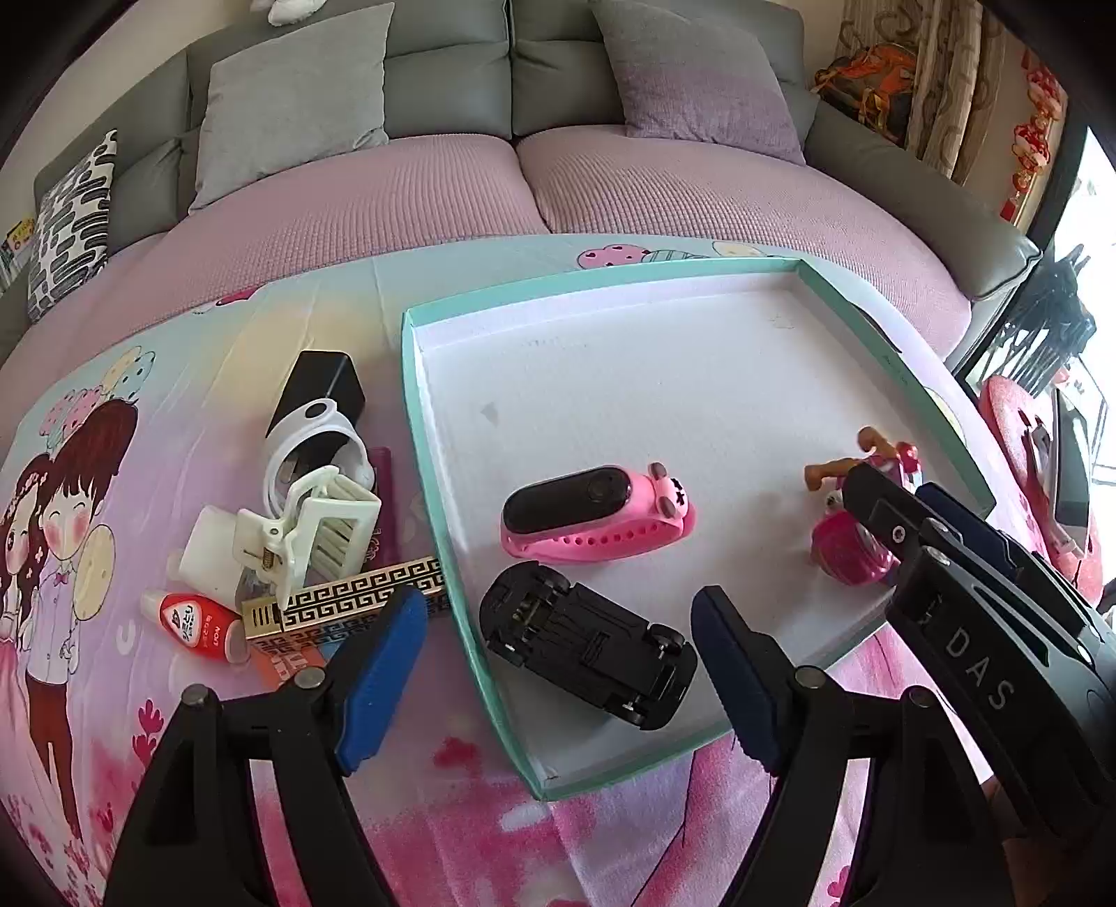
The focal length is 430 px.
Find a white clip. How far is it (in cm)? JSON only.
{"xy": [304, 536], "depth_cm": 12.9}
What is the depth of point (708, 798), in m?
0.123
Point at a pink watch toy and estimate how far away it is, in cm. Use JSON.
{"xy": [606, 511], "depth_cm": 12.8}
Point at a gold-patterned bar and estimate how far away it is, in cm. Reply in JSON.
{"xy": [327, 612], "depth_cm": 12.6}
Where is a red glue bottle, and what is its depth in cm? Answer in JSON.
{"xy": [203, 625], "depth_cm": 13.2}
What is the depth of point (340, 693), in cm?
6.6
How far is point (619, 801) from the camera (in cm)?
12.4
